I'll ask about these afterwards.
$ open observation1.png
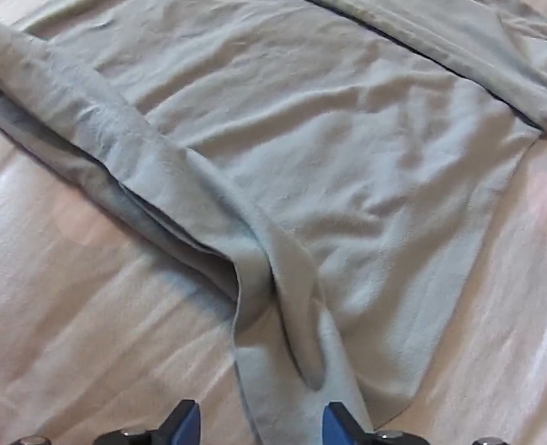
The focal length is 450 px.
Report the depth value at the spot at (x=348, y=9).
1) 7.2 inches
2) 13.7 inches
2
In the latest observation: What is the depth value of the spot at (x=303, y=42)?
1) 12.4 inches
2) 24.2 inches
1
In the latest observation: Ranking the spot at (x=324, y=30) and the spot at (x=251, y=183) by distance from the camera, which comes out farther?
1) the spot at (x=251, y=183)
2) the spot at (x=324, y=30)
2
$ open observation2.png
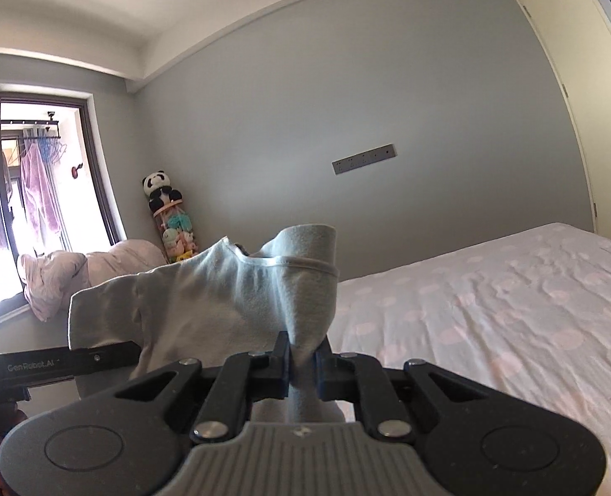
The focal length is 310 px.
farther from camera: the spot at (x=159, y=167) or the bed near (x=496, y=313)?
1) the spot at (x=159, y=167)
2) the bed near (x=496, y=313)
1
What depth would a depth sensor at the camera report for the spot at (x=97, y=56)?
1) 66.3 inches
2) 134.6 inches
1
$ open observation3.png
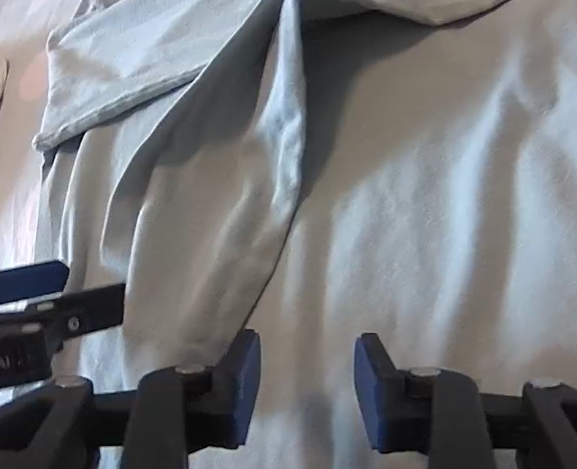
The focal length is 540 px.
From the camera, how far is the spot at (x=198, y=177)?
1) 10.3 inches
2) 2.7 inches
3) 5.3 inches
1
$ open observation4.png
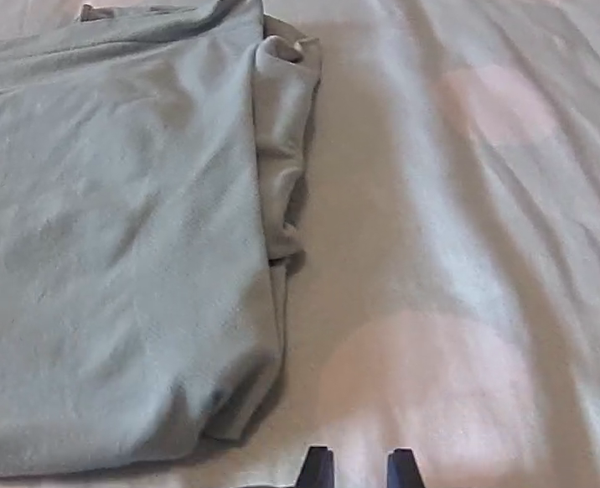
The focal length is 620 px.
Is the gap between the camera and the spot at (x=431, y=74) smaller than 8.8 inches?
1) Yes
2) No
2
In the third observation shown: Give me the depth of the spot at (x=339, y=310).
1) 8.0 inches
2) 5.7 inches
1
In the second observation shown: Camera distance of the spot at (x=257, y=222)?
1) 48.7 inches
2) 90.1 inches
2
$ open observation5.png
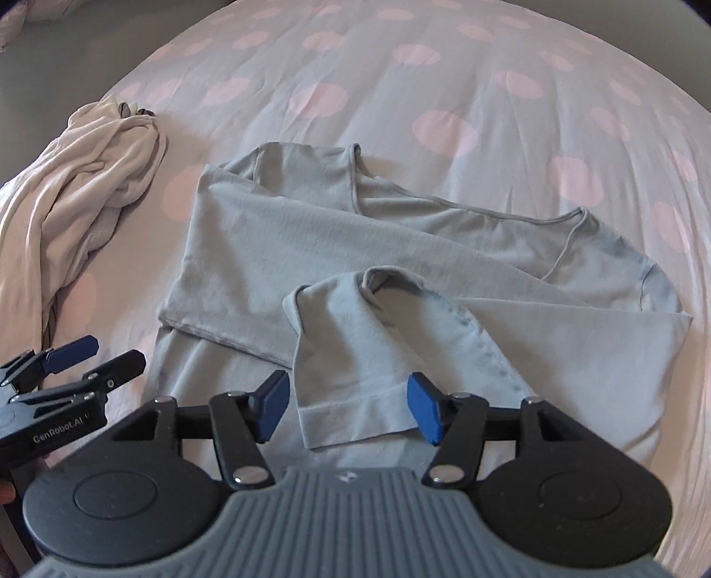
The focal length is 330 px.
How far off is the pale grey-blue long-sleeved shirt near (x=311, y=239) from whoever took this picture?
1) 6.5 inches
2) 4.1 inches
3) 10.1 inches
3
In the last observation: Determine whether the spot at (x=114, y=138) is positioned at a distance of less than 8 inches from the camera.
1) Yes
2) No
2
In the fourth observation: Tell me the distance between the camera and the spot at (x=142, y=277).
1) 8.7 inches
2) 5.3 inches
1
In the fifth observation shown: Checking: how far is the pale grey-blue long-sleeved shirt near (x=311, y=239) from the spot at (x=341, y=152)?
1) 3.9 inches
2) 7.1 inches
1
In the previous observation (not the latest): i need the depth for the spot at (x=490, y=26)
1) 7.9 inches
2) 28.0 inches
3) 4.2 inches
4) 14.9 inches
4
